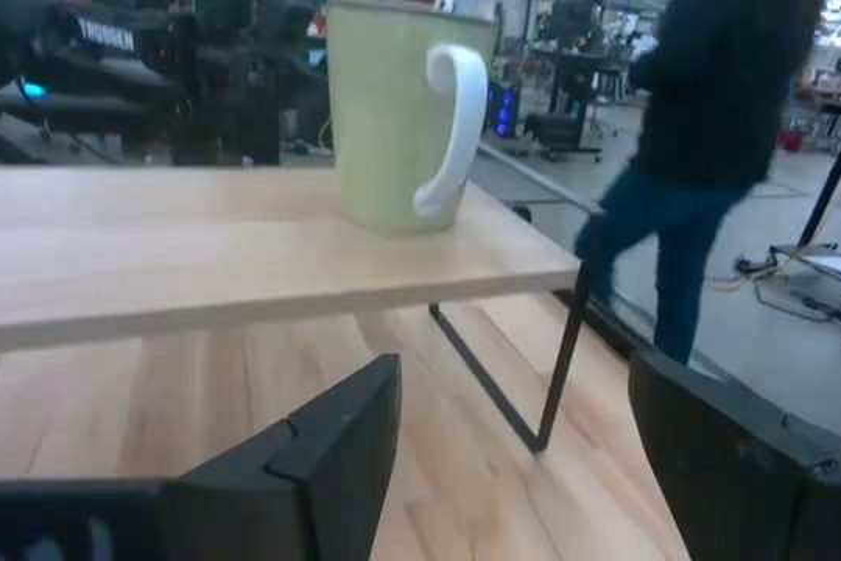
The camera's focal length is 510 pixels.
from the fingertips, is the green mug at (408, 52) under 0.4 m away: yes
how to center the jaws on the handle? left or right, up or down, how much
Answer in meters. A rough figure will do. 0.02 left; 0.07 up
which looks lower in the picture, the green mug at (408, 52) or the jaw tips the jaw tips
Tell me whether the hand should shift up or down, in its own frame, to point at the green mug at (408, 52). up
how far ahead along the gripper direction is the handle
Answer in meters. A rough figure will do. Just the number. 0.16
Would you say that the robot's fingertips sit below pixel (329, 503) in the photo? no
